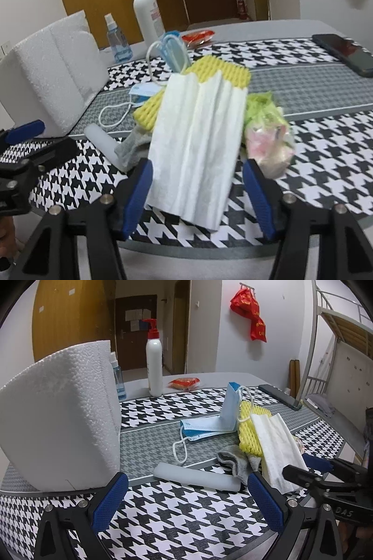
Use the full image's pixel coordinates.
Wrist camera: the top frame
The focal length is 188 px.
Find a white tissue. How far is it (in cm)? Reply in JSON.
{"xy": [197, 147], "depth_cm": 13.1}
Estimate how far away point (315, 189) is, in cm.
11.8
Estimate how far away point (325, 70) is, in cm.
23.5
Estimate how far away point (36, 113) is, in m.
0.210
